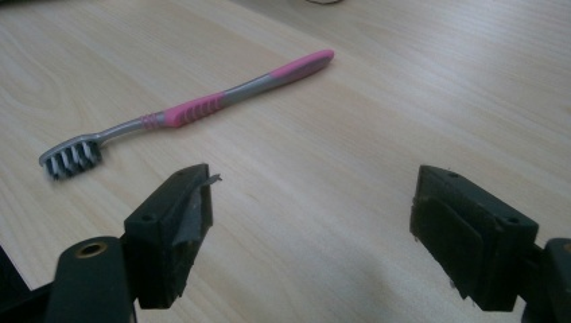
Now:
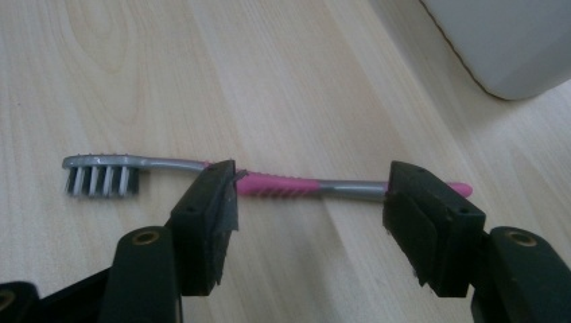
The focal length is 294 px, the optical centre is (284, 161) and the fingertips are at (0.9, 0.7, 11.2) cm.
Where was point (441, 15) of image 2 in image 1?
out of view
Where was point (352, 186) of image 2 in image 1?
[244, 85]
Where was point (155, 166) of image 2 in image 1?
[106, 136]
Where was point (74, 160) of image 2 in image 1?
[46, 155]
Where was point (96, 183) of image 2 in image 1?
[67, 160]
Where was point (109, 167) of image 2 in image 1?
[73, 147]
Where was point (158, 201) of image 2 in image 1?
[119, 160]
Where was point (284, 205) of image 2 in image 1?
[211, 121]
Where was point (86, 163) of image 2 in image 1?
[55, 151]
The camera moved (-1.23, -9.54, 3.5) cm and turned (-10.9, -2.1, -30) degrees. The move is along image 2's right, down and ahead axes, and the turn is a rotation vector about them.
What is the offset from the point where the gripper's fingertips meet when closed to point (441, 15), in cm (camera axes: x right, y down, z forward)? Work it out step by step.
In image 1: out of view, so can't triangulate
Depth by eye ~ 18.5 cm
Right of the camera = (x - centre x) * depth / focal length = (441 - 284) * 18.5 / 294 = 9.9 cm
Down from the camera = (y - centre y) * depth / focal length = (15 - 161) * 18.5 / 294 = -9.2 cm
From the fingertips = (right, down, depth) - fingertips = (9.9, -9.2, 18.5) - (0.9, 0.7, 11.2) = (9.0, -9.9, 7.3) cm
Would the fingertips close on that exact spot? no
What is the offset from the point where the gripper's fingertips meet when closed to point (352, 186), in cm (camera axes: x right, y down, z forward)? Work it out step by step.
In image 1: (244, 85)
Lens distortion: small
Without the rotation = (244, 85) rotated by (10.9, 2.1, 30) degrees = (313, 16)
Disparity in y = 16 - 186 = -170 px
Pixels from centre = 16 - 161 = -145 px
Depth = (focal length * move down - pixels from centre * move ahead) / disparity = (294 * (-9.54) - (-145) * 3.5) / (-170) = (-2804.76 - (-507.5)) / (-170) = -2297.26 / (-170) = 13.5 cm
Right of the camera = (x - centre x) * depth / focal length = (352 - 284) * 13.5 / 294 = 3.1 cm
Down from the camera = (y - centre y) * depth / focal length = (186 - 161) * 13.5 / 294 = 1.1 cm
From the fingertips = (right, down, depth) - fingertips = (3.1, 1.1, 13.5) - (0.9, 0.7, 11.2) = (2.2, 0.4, 2.3) cm
Would the fingertips close on that exact spot? no
